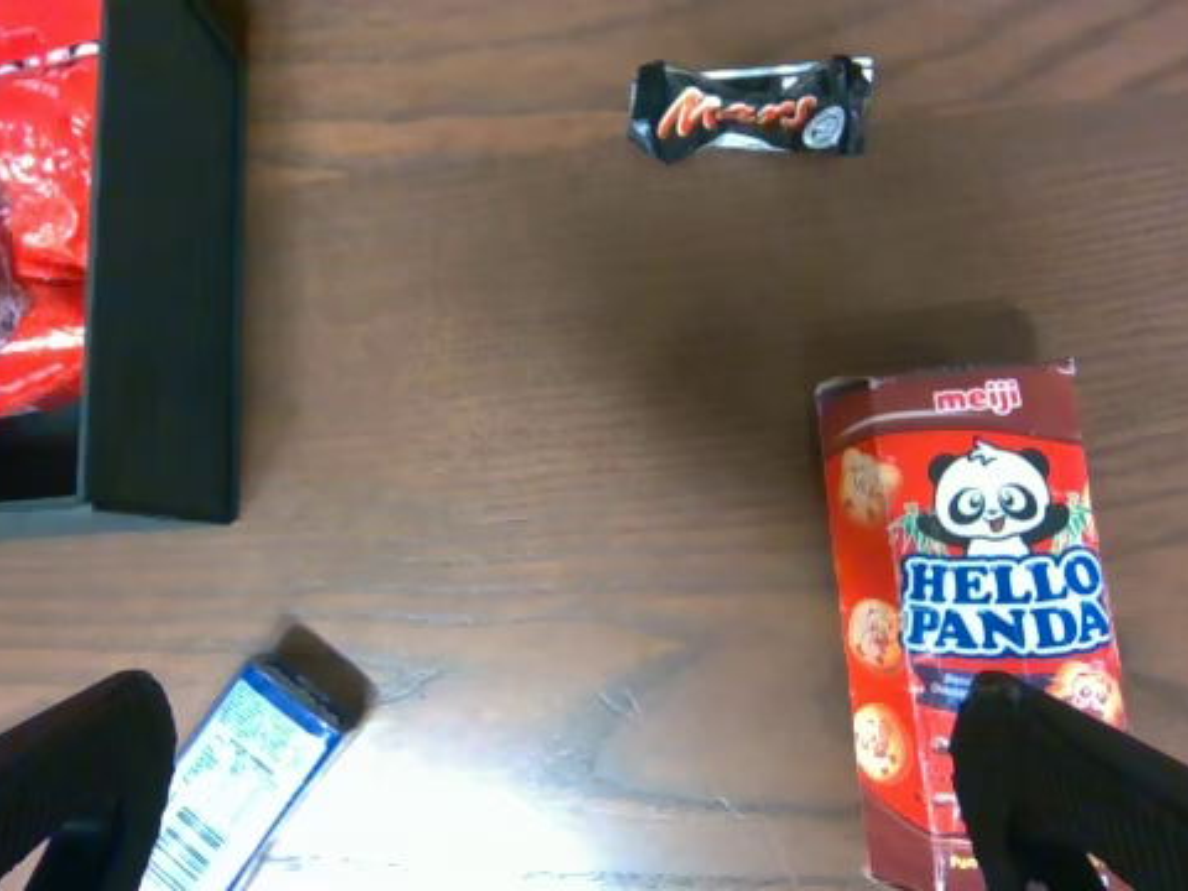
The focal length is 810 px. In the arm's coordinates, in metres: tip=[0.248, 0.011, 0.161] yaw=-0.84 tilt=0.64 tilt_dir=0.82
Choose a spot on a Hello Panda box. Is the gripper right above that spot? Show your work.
Hello Panda box: pixel (976, 619)
Spot straight below the gripper: (596, 655)
Error right in the picture ≈ 0.105 m
Error up in the picture ≈ 0.012 m
Picture right, in the arm's axes = (cos(yaw), sin(yaw)) = (cos(-0.84), sin(-0.84)) = (0.667, -0.745)
Picture up, in the arm's axes = (-sin(yaw), cos(yaw)) = (0.745, 0.667)
Move = error right · picture right + error up · picture up = 0.105 · (0.667, -0.745) + 0.012 · (0.745, 0.667) = (0.079, -0.070) m
Target = tip + move = (0.248, 0.011) + (0.079, -0.070) = (0.327, -0.059) m
Distance to move = √(0.079² + (-0.070)²) = 0.106 m
Lined up (within 0.02 m)? 0.106 ≥ 0.02, so no
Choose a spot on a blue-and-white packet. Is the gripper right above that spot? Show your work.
Blue-and-white packet: pixel (246, 756)
Spot straight below the gripper: (596, 655)
Error right in the picture ≈ -0.106 m
Error up in the picture ≈ -0.030 m
Picture right, in the arm's axes = (cos(yaw), sin(yaw)) = (cos(-0.84), sin(-0.84)) = (0.667, -0.745)
Picture up, in the arm's axes = (-sin(yaw), cos(yaw)) = (0.745, 0.667)
Move = error right · picture right + error up · picture up = -0.106 · (0.667, -0.745) + (-0.030) · (0.745, 0.667) = (-0.093, 0.059) m
Target = tip + move = (0.248, 0.011) + (-0.093, 0.059) = (0.155, 0.070) m
Distance to move = √((-0.093)² + 0.059²) = 0.110 m
Lined up (within 0.02 m)? 0.110 ≥ 0.02, so no
